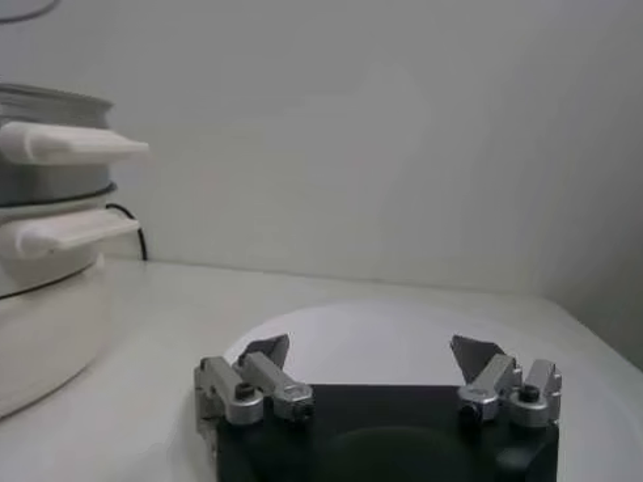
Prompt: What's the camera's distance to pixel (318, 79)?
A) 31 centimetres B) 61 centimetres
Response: B

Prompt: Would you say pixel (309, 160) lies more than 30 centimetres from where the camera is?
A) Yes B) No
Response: A

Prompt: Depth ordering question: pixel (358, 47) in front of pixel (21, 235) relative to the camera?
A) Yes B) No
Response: B

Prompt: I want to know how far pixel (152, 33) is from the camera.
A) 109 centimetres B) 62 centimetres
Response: B

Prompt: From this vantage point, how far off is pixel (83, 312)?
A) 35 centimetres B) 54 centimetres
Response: A

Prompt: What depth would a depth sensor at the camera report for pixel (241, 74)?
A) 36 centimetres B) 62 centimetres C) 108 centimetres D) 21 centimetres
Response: B

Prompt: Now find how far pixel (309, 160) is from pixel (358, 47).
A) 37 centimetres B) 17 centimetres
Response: B

